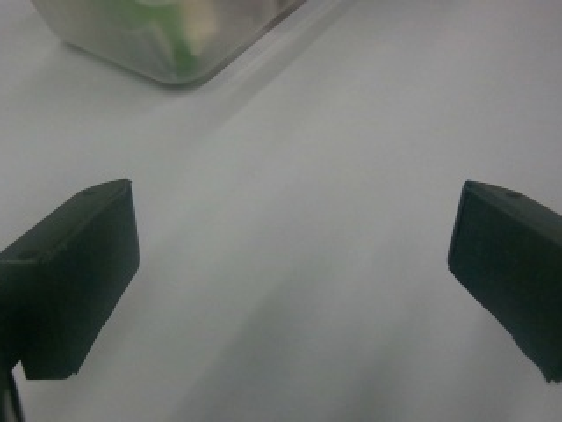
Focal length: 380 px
The tray at pixel x=160, y=41 lies at roughly 190 millimetres from the camera.
The actual distance between the tray at pixel x=160, y=41 and point x=139, y=190 is close to 79 millimetres.
In camera coordinates, point x=132, y=312 has a depth of 136 millimetres.
Depth-wise, point x=513, y=16 exceeds point x=471, y=371 by 120 millimetres.
The distance from the camera to point x=271, y=264 comes out to 145 millimetres.
The z-distance from the camera to point x=548, y=236 is 71 millimetres.
Relative to the camera, point x=139, y=190 sits at a depth of 171 millimetres.
